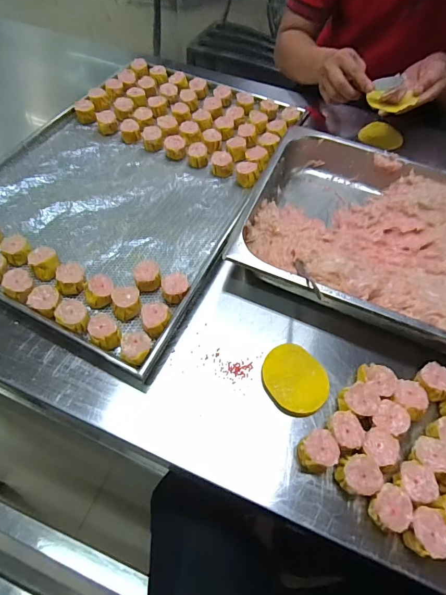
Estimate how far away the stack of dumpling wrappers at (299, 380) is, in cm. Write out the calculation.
Edges: (295, 344), (295, 416)
True size ~ 8.9 cm
Size in pixels = 416 - 344 = 72 px
Focal length ~ 370 px
Depth = focal length * true size / size in pixels = 370 * 8.9 / 72 = 45.7 cm
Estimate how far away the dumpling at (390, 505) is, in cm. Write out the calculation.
Edges: (375, 494), (409, 526)
True size ~ 4.6 cm
Size in pixels = sqrt((409 - 375)**2 + (526 - 494)**2) = 47 px
Depth = focal length * true size / size in pixels = 370 * 4.6 / 47 = 36.2 cm
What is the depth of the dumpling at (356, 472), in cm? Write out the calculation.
Edges: (333, 476), (384, 476)
True size ~ 5.2 cm
Size in pixels = 384 - 333 = 51 px
Depth = focal length * true size / size in pixels = 370 * 5.2 / 51 = 37.7 cm
